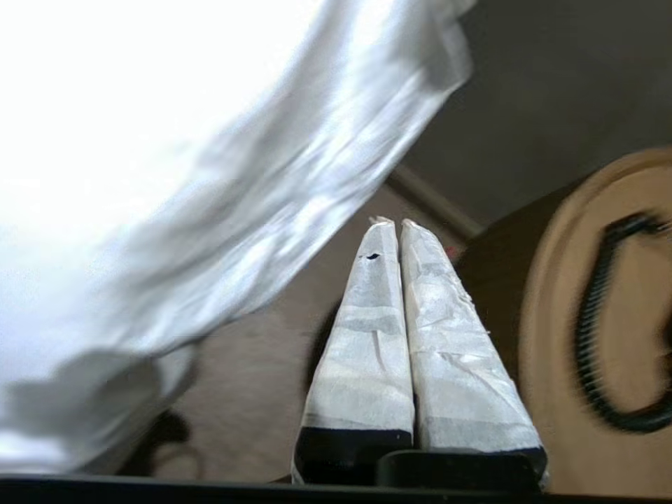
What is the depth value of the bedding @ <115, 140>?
About 19.6cm.
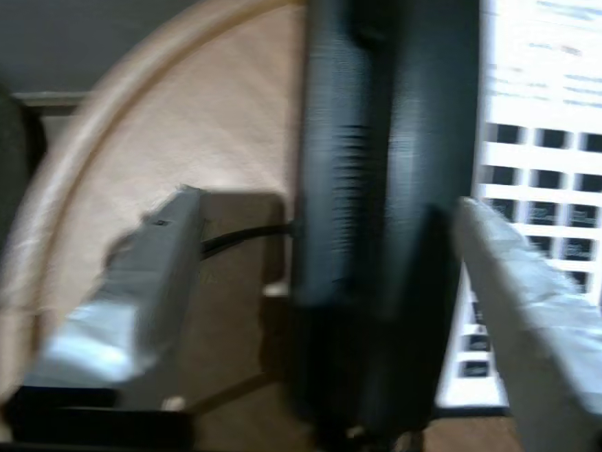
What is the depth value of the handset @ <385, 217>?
About 16.7cm.
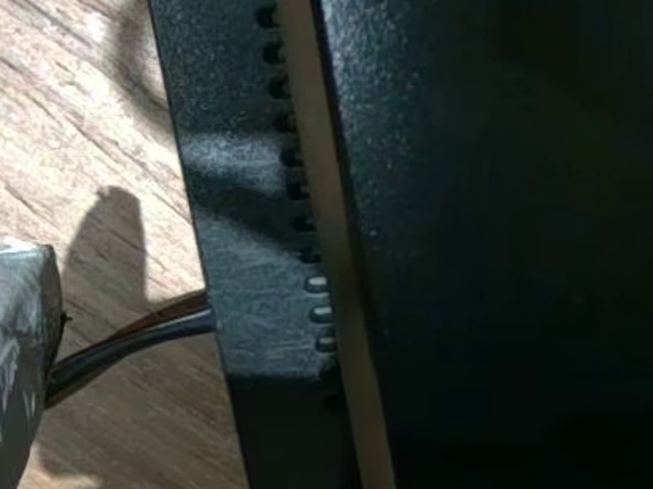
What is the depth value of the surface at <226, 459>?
About 18.0cm.
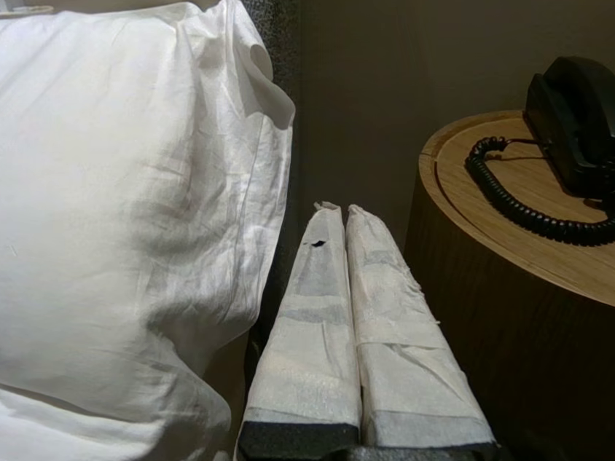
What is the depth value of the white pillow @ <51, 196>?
About 29.2cm.
